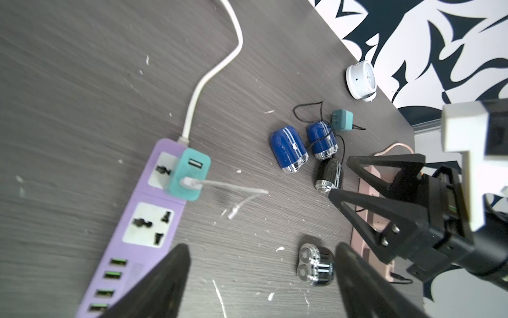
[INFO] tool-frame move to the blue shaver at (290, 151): Right 51 millimetres, down 39 millimetres and forward 195 millimetres
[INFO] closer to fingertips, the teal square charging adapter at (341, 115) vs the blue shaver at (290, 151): The blue shaver
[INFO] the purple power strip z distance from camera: 161 millimetres
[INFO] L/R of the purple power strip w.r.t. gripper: Left
